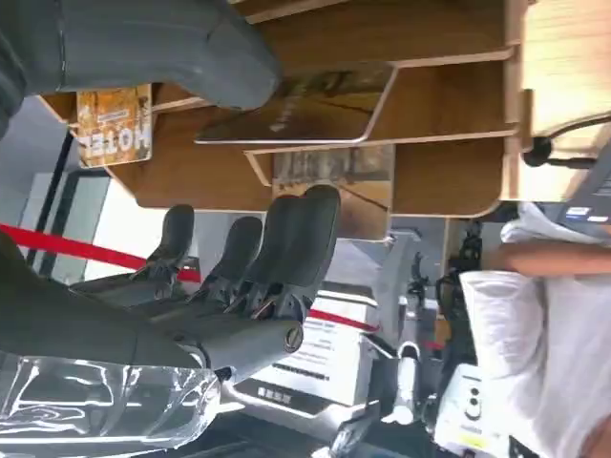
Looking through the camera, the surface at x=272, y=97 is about 12.8 cm away.
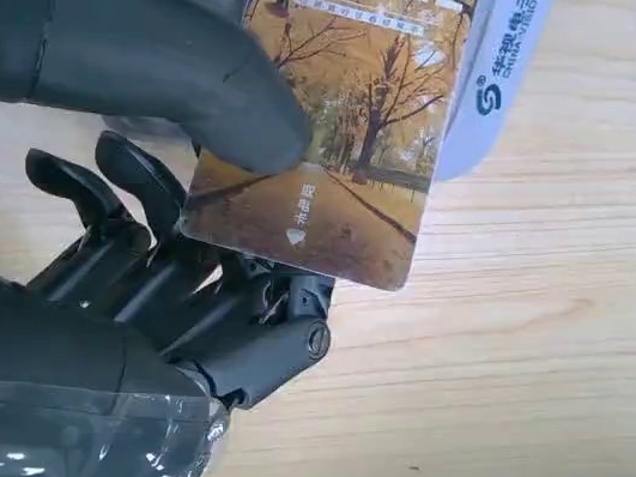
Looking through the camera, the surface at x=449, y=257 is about 22.0 cm away.
